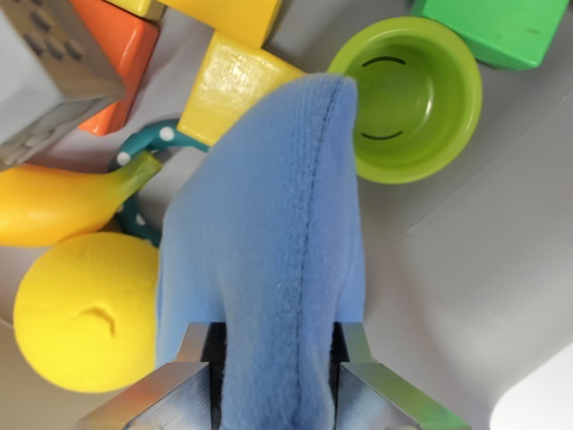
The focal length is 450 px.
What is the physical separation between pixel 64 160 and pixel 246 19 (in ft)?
0.326

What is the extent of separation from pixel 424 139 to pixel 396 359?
0.086m

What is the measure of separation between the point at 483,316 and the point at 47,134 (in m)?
0.159

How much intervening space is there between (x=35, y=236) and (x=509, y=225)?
17.5cm

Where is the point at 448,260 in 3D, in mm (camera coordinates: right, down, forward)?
(57, 16, 168)

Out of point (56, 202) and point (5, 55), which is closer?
point (5, 55)

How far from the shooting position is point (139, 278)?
0.164 metres

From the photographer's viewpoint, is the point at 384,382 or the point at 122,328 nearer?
the point at 384,382

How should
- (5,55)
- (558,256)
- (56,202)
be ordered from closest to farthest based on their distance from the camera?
(5,55) < (558,256) < (56,202)

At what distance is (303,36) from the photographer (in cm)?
17.8

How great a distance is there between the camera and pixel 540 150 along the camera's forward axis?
164 millimetres

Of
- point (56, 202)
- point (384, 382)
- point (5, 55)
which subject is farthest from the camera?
point (56, 202)

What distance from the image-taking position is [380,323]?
0.152m

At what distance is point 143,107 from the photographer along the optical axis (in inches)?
7.38

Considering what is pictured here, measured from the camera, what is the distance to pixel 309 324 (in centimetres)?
9.2

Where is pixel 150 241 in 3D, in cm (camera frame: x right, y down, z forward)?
(-6.1, 1.1, 19.6)

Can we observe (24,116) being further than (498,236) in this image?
No

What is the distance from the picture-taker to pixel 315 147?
10.4 cm

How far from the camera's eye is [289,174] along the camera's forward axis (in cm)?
10.4

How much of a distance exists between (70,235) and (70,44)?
7.3cm

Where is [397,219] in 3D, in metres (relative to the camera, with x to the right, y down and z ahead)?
(0.043, 0.001, 0.186)

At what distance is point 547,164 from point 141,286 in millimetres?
150

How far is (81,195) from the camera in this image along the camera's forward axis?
6.79 inches
